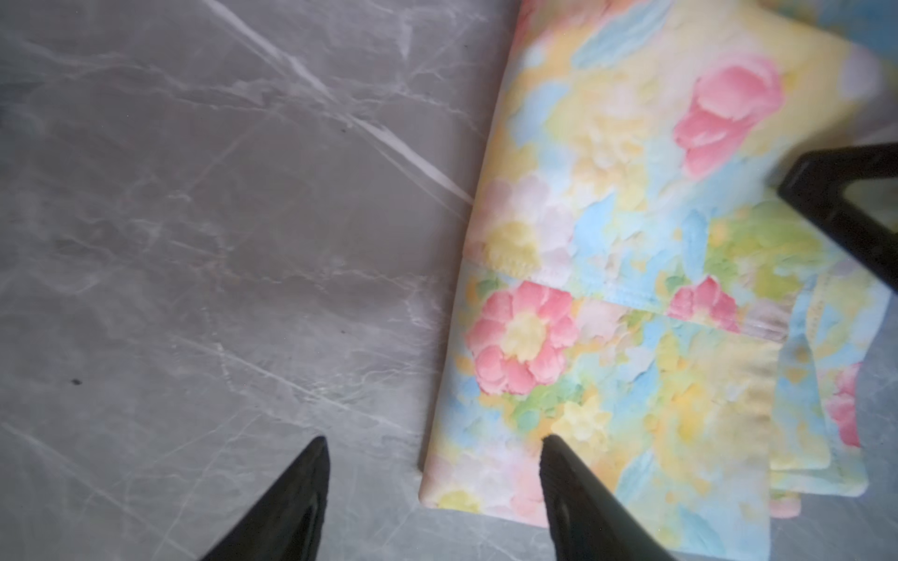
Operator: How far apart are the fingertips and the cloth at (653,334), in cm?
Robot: 10.4 cm.
